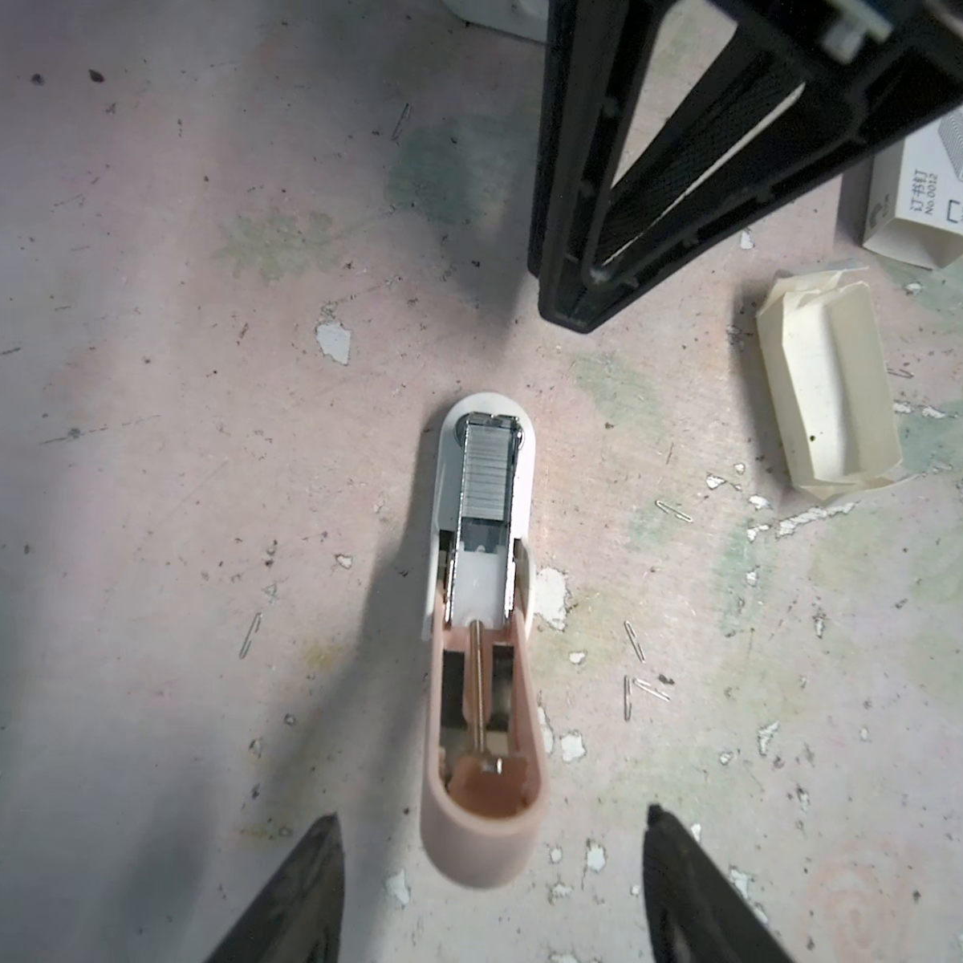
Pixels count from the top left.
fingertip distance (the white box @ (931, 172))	22 centimeters.
